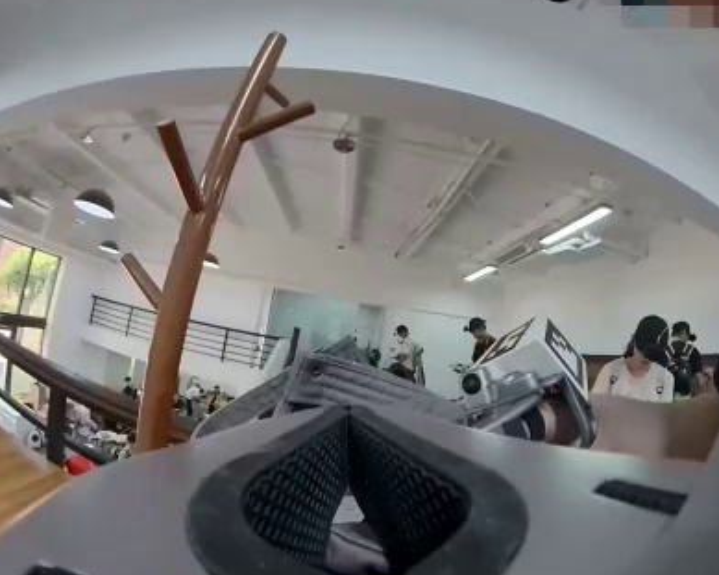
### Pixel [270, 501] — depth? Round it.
6 centimeters.

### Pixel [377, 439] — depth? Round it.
8 centimeters.

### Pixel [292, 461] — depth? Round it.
7 centimeters.

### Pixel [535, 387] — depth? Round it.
19 centimeters.

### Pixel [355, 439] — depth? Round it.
10 centimeters.

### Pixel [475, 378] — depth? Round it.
23 centimeters.

